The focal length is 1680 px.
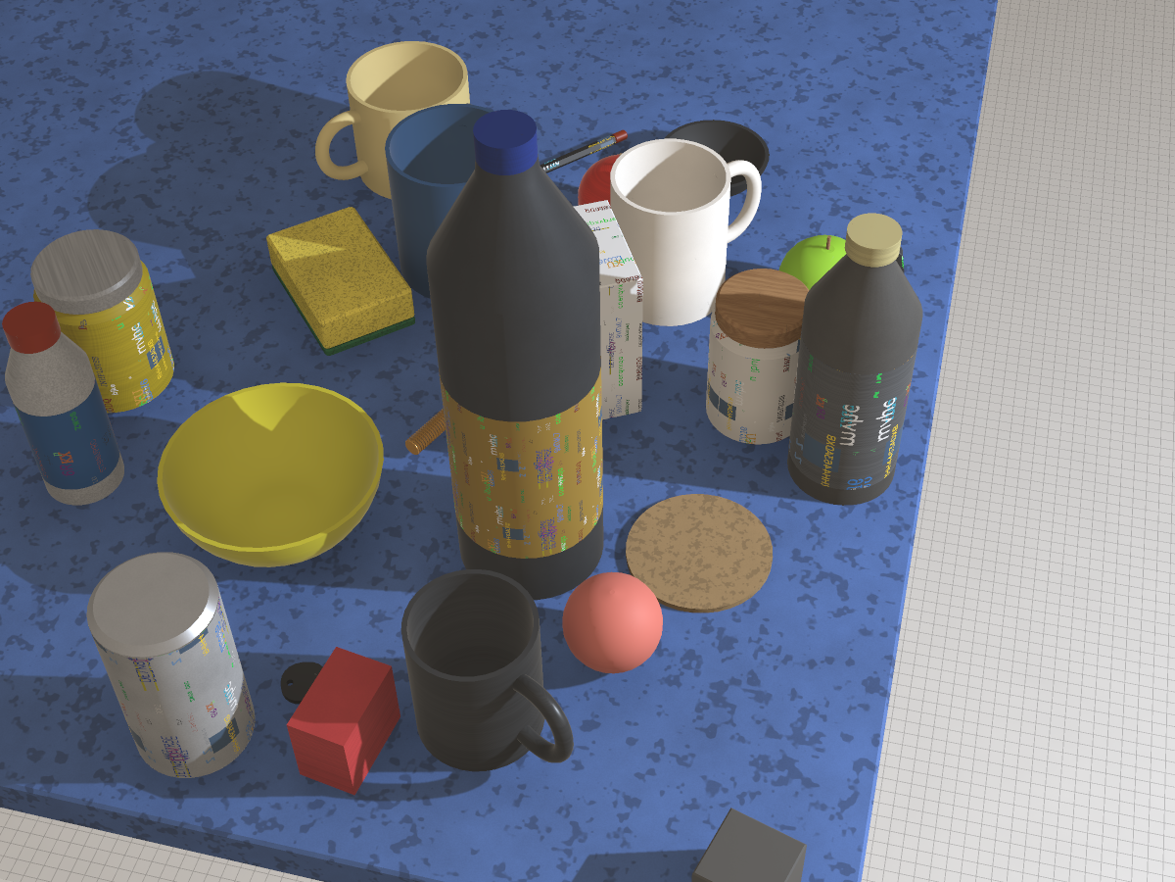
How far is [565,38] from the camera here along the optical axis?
137.8 centimetres

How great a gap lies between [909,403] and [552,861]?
39.9 cm

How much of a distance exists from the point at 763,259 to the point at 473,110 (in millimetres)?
229

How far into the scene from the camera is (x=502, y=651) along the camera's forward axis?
94.6 centimetres

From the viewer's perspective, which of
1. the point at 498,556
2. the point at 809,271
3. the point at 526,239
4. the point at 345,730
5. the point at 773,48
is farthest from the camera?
the point at 773,48

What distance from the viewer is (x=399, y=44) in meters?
1.238

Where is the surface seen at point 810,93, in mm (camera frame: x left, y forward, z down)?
(-176, 1322, -274)

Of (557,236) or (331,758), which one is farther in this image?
(331,758)

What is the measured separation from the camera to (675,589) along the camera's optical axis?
0.991m

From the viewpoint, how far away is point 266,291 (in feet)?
3.864

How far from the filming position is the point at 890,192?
1.239 metres

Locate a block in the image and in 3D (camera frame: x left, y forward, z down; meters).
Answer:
(345, 720), at (0.127, 0.880, 0.147)

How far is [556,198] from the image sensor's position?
81.9 cm

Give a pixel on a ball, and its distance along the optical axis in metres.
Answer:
(612, 622), 0.917 metres

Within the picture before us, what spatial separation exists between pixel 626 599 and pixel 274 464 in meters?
0.267

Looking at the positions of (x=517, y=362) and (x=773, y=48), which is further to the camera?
(x=773, y=48)

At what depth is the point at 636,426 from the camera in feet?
3.560

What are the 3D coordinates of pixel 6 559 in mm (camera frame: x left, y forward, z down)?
(354, 1020, 72)

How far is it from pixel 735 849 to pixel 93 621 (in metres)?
0.340
